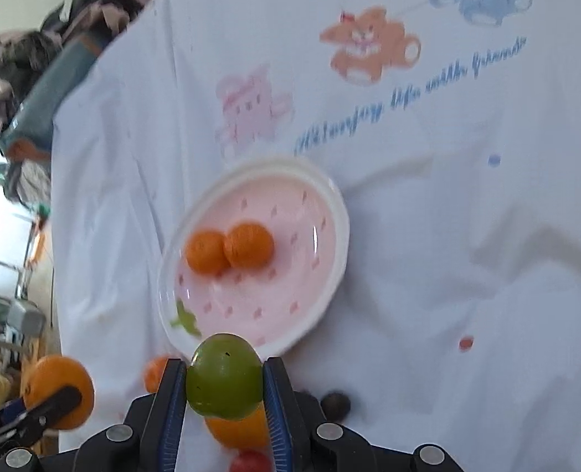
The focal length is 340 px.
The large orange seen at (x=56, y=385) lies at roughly 181 millimeters from the camera.
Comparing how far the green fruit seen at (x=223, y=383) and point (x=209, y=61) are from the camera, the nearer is the green fruit seen at (x=223, y=383).
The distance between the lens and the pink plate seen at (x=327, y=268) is 260 millimeters.
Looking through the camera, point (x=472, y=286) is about 203 millimeters away.
